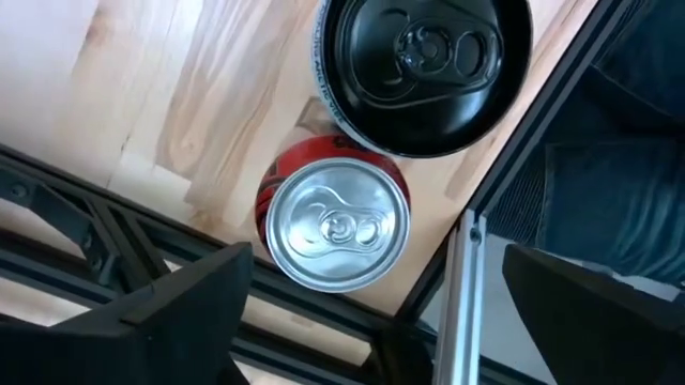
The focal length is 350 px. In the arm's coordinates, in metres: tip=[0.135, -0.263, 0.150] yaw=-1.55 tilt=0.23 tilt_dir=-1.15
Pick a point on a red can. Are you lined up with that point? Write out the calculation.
Red can: pixel (333, 222)
Going straight down, the gripper lands at: (361, 232)
Error right in the image: about -0.010 m
Error up in the image: about 0.004 m
Image right, in the arm's axes = (cos(yaw), sin(yaw)) = (cos(-1.55), sin(-1.55)) = (0.021, -1.000)
Image up, in the arm's axes = (-sin(yaw), cos(yaw)) = (1.000, 0.021)
Move = error right * image right + error up * image up = -0.010 * (0.021, -1.000) + 0.004 * (1.000, 0.021) = (0.004, 0.010) m
New position = tip + move = (0.135, -0.263) + (0.004, 0.010) = (0.139, -0.253) m
Distance to move = sqrt(0.004^2 + 0.010^2) = 0.011 m
Lined up (within 0.02 m)? 0.011 < 0.02, so yes
